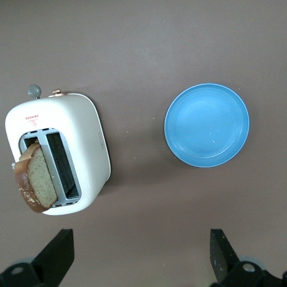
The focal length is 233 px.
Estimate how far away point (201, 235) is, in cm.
63.8
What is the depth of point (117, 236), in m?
0.642
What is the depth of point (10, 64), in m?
0.529
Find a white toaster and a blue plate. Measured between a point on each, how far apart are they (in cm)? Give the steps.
White toaster: at (86, 128), depth ≈ 45.0 cm
Blue plate: at (207, 125), depth ≈ 55.4 cm
Difference in the image plane ≈ 25.7 cm
Depth difference = 55.4 - 45.0 = 10.4 cm
Distance = √(difference in the image plane² + depth difference²) = √(25.7² + 10.4²) = 27.7 cm
